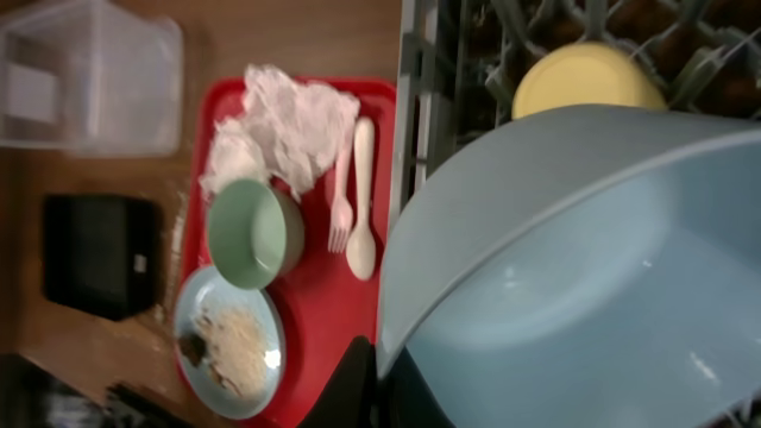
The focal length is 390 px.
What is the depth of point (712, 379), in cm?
11.7
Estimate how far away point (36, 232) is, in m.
0.757
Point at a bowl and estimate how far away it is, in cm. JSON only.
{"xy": [255, 224], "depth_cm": 45.2}
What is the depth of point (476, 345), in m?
0.140
